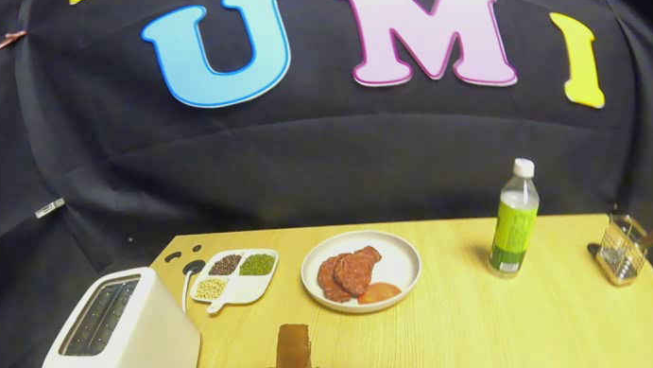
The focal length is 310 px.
Looking at this photo, what's the depth of the spot at 437,277? Use a full sentence.
Looking through the camera, the spot at 437,277 is about 48.9 centimeters away.
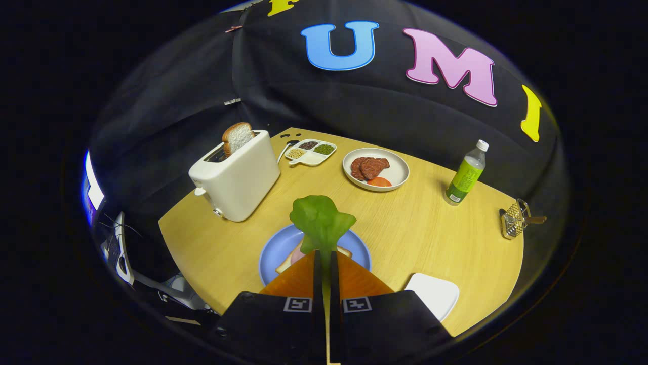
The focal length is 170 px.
Looking at this photo, what's the depth of the white plate @ 375,170? Use a full sentence.
Looking through the camera, the white plate @ 375,170 is about 48.3 centimeters away.
